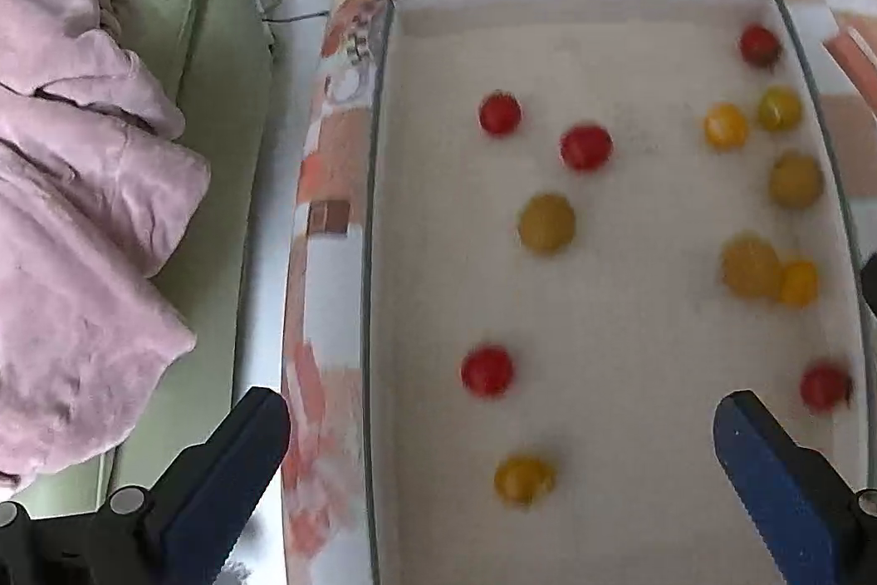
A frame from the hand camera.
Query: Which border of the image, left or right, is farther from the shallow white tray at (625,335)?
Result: Left
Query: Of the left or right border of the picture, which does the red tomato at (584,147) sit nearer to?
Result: Right
